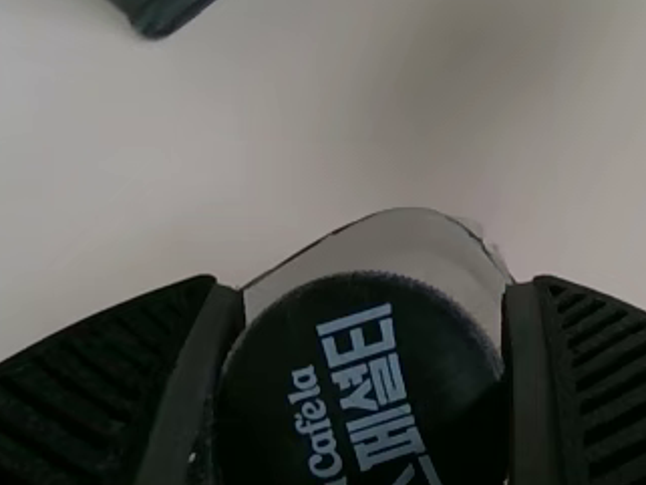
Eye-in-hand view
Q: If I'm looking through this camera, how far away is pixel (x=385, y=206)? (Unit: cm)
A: 37
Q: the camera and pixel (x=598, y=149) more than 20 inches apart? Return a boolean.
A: false
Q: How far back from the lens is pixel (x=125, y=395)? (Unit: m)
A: 0.10
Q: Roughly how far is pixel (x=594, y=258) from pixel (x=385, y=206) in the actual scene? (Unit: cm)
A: 10
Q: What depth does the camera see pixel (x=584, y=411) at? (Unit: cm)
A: 9
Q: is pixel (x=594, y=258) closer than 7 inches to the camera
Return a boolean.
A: false
